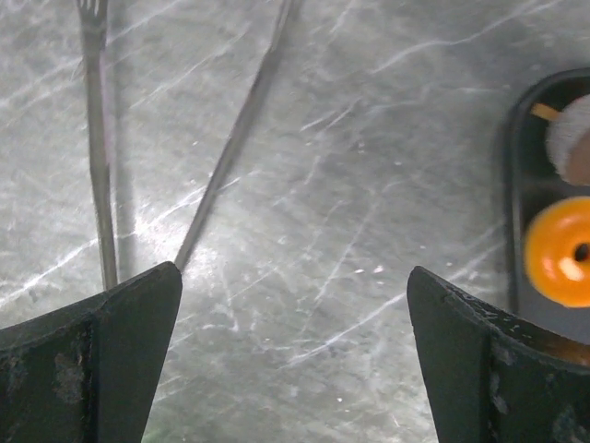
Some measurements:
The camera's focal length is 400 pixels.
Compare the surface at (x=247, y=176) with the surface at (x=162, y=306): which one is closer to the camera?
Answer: the surface at (x=162, y=306)
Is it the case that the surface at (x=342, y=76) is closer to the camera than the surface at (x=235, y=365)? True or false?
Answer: true
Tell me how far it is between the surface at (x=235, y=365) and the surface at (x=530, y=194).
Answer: 23.4 centimeters
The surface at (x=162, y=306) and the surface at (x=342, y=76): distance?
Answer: 17.7 centimeters
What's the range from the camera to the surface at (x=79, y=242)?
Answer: 26.1 centimeters
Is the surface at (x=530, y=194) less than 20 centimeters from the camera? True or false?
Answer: false
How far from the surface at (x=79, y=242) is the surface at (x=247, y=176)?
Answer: 11.7 centimeters
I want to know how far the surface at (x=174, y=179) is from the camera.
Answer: 25.4 centimeters
